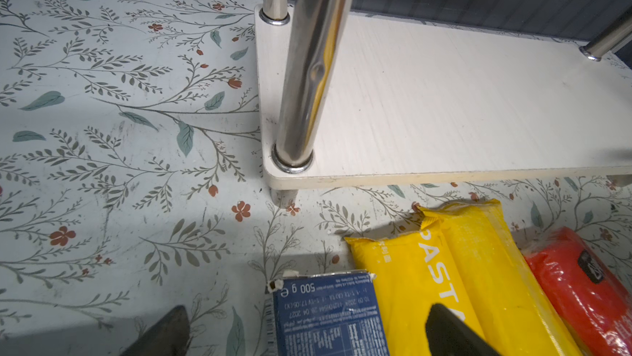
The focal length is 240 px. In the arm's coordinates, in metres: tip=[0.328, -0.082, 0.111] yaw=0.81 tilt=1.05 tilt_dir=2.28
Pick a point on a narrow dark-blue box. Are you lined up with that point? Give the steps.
Narrow dark-blue box: at (327, 342)
Going straight down, the gripper lands at: (288, 326)
Error right in the image ≈ 0.025 m
Error up in the image ≈ -0.008 m
Image right, in the arm's axes = (cos(yaw), sin(yaw)) = (cos(0.81), sin(0.81)) = (0.689, 0.724)
Image up, in the arm's axes = (-sin(yaw), cos(yaw)) = (-0.724, 0.689)
Move = error right * image right + error up * image up = 0.025 * (0.689, 0.724) + (-0.008) * (-0.724, 0.689) = (0.023, 0.013) m
Target = tip + move = (0.328, -0.082) + (0.023, 0.013) = (0.351, -0.069) m
Length of the move = sqrt(0.023^2 + 0.013^2) = 0.026 m
Lined up (within 0.02 m)? 0.026 >= 0.02, so no
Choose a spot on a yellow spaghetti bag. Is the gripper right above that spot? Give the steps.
Yellow spaghetti bag: at (525, 330)
Going straight down, the gripper lands at: (288, 326)
Error right in the image ≈ 0.178 m
Error up in the image ≈ -0.002 m
Image right, in the arm's axes = (cos(yaw), sin(yaw)) = (cos(0.81), sin(0.81)) = (0.689, 0.724)
Image up, in the arm's axes = (-sin(yaw), cos(yaw)) = (-0.724, 0.689)
Move = error right * image right + error up * image up = 0.178 * (0.689, 0.724) + (-0.002) * (-0.724, 0.689) = (0.124, 0.127) m
Target = tip + move = (0.328, -0.082) + (0.124, 0.127) = (0.452, 0.045) m
Length of the move = sqrt(0.124^2 + 0.127^2) = 0.177 m
Lined up (within 0.02 m)? 0.177 >= 0.02, so no
